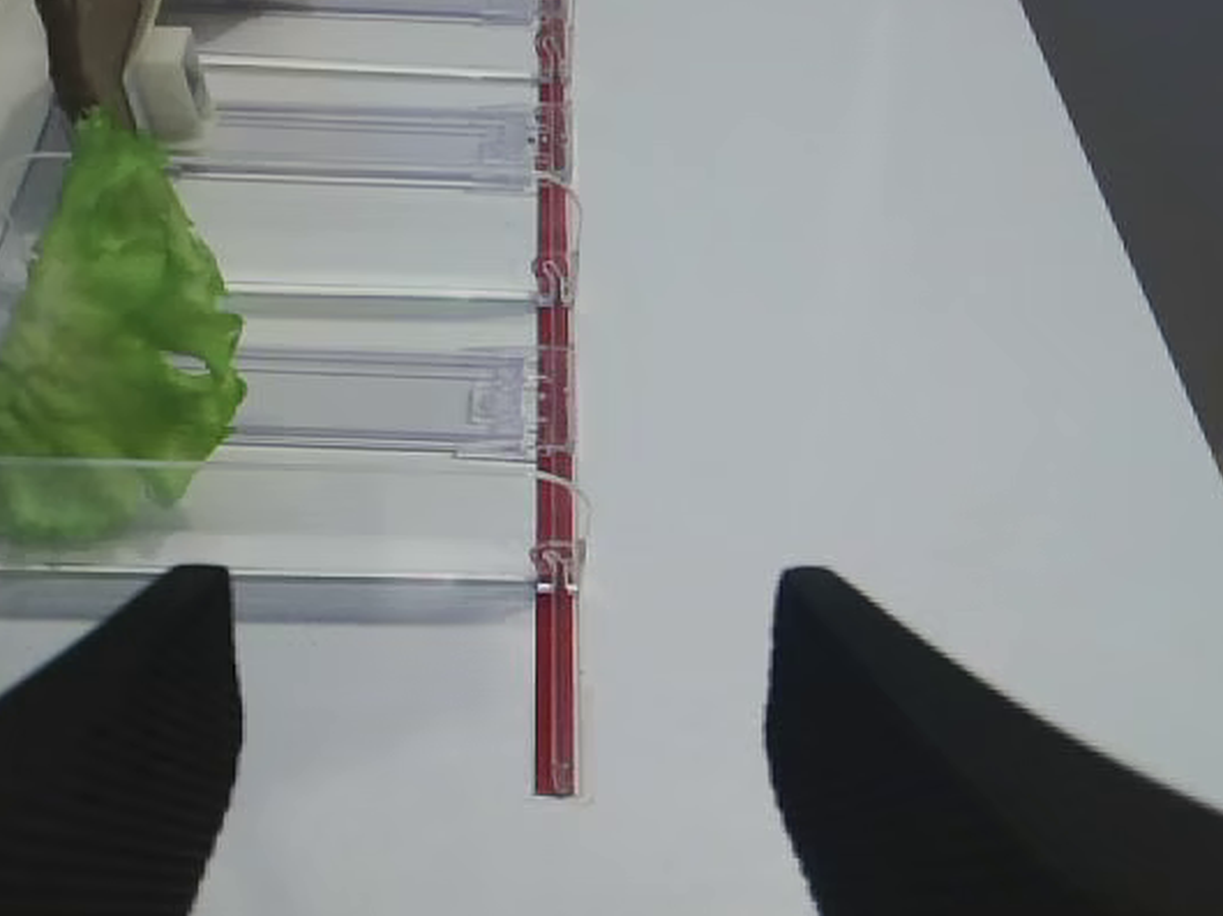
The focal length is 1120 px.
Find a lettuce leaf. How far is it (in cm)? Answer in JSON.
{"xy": [100, 342], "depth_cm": 28.7}
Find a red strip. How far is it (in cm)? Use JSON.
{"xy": [557, 451], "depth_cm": 34.0}
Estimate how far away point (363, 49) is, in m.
0.46
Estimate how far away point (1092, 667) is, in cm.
30.4
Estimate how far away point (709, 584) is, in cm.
31.4
